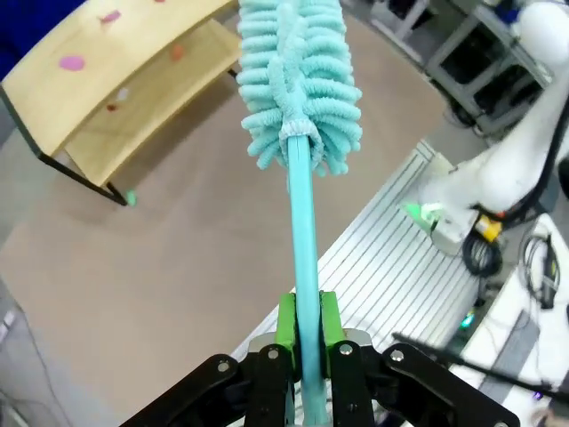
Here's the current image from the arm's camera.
- How far back from the lens is the fluffy teal duster at [297, 80]? Give it in m. Reply in plain English.
- About 0.130 m.
- what's the gap in depth from the point at [402, 229] to the point at [479, 140]
Give it in m. Reply in plain English.
- 1.017 m more distance.
- Could you tell me how far apart the fluffy teal duster at [297, 80] and the point at [454, 129] really are? Give it in m. Reply in plain English.
- approx 2.159 m
- Depth estimate for the point at [454, 129], please. Give it in m. Reply in plain English.
- It's roughly 1.900 m from the lens.
- Which is the more distant of the point at [132, 190] and the point at [446, 221]? Reply in plain English.
- I'd go with the point at [446, 221].
- How far away from the viewer does the point at [317, 317] sit? Give it in m. Reply in plain English.
- Somewhere near 0.127 m.
